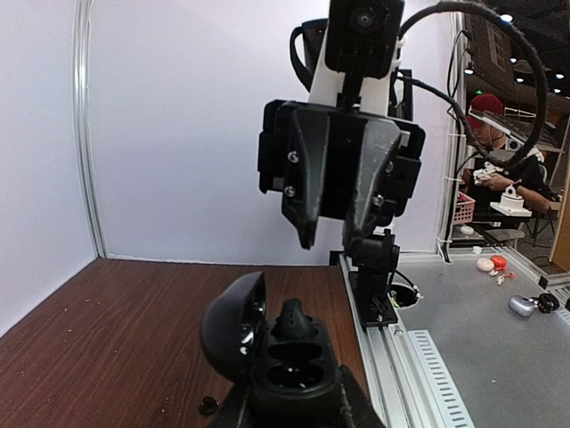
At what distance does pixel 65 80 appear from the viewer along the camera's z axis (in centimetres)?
59.8

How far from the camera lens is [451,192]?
0.71 meters

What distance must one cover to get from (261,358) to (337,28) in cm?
14.1

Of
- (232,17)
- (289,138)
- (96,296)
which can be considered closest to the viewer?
(289,138)

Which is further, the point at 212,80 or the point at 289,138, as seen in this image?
the point at 212,80

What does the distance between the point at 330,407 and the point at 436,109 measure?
30.16 inches

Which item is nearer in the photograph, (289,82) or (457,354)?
(457,354)

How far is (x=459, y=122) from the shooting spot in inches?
25.21

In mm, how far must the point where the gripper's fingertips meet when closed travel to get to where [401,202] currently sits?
131

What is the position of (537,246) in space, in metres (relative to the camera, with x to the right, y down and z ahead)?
(2.753, 0.261, 2.595)

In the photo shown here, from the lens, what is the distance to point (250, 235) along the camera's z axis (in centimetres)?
77.8

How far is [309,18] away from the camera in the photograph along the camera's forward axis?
60.5 centimetres

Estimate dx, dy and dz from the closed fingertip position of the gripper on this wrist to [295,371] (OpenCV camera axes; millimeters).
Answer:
(0, -12, -17)

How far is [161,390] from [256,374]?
389mm

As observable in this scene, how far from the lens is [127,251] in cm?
81.4

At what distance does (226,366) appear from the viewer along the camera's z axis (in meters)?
0.07

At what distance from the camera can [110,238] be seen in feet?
2.64

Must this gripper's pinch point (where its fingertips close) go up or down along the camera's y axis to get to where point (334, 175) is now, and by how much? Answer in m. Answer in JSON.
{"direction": "up", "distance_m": 0.081}

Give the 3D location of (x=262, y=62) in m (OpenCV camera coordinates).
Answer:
(-0.073, -0.383, 0.645)

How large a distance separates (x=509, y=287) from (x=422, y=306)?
0.845 ft

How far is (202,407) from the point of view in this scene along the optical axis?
13.03 inches

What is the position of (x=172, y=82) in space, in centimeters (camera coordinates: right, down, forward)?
(-30.6, -35.7, 66.4)

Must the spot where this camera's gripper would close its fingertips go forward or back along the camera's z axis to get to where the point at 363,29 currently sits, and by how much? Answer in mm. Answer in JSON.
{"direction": "forward", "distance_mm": 26}

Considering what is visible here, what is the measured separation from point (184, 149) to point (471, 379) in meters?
0.78

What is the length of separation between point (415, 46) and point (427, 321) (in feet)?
2.07

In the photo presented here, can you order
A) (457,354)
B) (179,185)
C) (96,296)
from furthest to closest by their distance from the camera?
(179,185) > (96,296) > (457,354)
